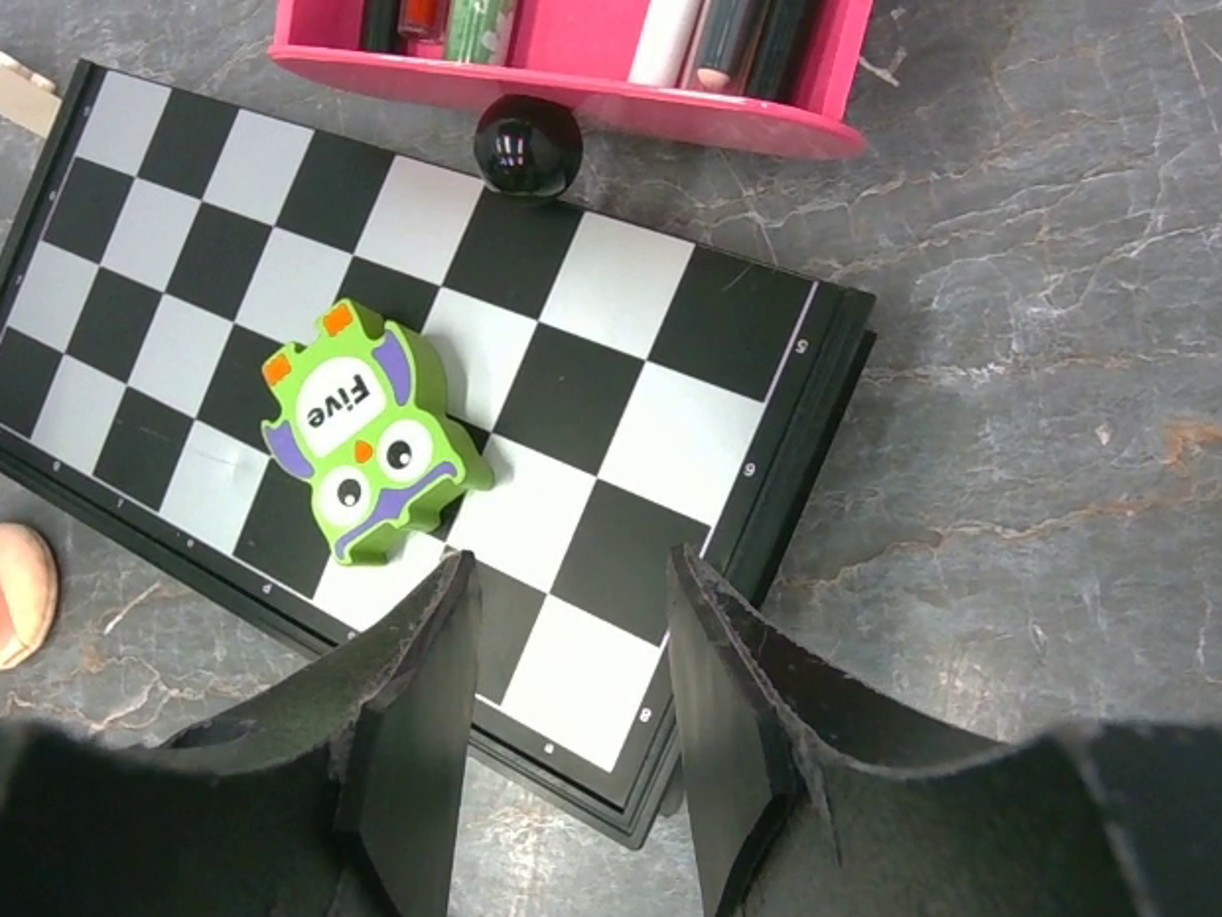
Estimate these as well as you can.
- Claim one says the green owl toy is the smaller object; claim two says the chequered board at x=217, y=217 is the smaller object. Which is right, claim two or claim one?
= claim one
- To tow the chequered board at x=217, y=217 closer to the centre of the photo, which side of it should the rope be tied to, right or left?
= right
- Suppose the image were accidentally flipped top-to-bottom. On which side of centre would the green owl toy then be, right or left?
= left
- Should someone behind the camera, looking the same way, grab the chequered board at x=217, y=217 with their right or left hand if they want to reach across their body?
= right
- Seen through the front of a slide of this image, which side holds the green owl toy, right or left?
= left
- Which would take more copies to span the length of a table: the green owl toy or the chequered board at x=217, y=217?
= the green owl toy
